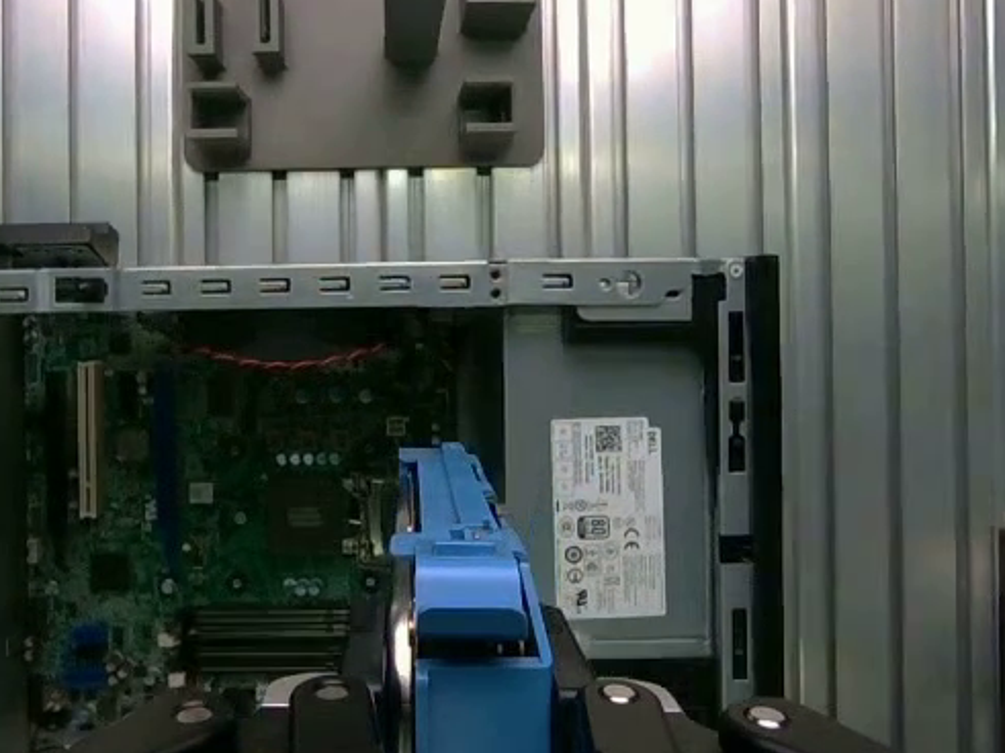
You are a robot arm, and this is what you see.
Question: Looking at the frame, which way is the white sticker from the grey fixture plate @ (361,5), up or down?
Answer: down

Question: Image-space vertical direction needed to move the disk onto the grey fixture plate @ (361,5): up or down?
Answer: up

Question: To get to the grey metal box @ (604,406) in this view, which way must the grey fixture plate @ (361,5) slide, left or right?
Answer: right

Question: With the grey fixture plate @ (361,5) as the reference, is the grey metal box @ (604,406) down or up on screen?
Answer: down

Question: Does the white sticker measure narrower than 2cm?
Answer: no

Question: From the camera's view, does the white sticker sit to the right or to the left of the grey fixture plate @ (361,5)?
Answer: right

